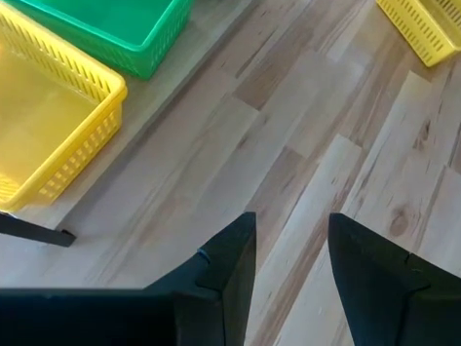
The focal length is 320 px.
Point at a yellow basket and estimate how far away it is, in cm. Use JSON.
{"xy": [40, 96], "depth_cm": 26.5}
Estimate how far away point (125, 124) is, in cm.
28.3
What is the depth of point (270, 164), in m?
0.35
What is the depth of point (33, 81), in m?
0.27
